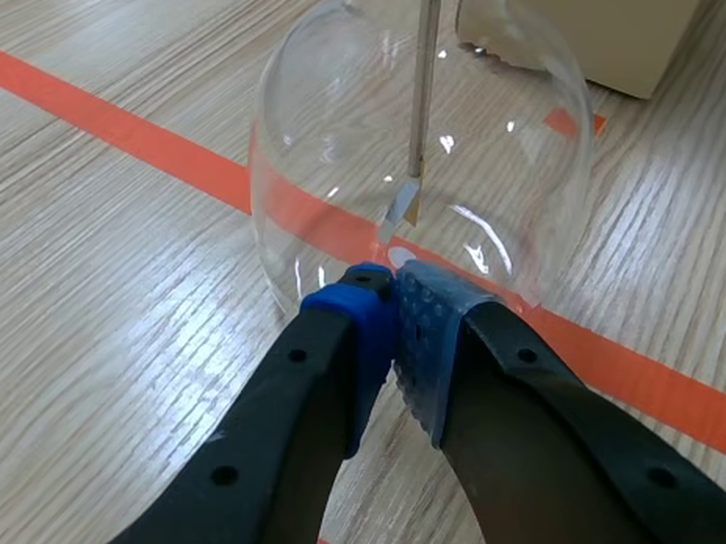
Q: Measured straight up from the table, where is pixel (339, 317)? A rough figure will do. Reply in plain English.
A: Its height is 3 inches.
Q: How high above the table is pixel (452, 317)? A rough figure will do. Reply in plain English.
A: Its height is 3 inches.
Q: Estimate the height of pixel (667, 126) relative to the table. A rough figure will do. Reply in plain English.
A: It's 0 inches up.
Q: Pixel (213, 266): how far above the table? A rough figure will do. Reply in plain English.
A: It's 0 inches up.
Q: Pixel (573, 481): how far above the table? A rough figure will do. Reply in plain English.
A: Its height is 3 inches.
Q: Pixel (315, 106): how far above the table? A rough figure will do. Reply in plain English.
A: Its height is 3 inches.
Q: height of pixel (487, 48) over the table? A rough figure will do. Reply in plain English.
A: It's 4 inches up.
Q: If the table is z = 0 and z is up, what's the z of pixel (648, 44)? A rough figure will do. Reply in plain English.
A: Its height is 1 inch.
